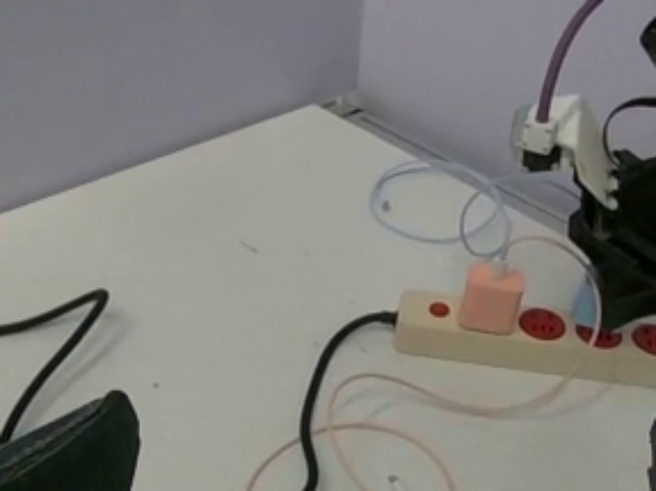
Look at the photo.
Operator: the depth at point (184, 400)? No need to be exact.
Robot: approximately 62 centimetres
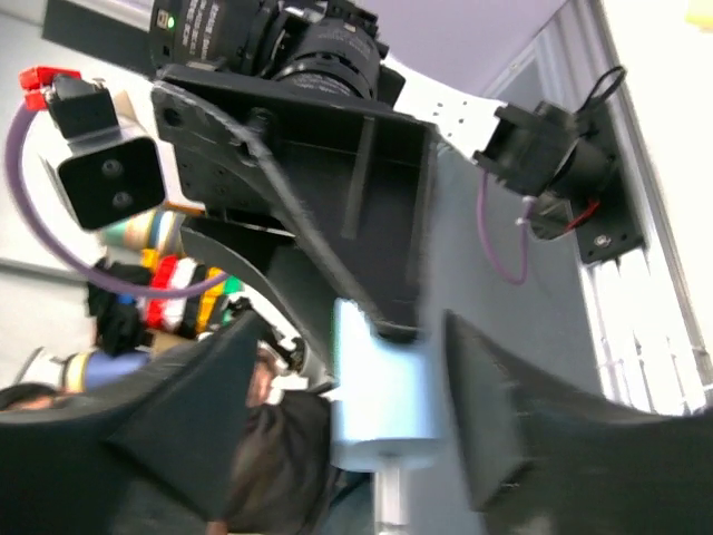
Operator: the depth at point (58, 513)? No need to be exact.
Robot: approximately 6 centimetres
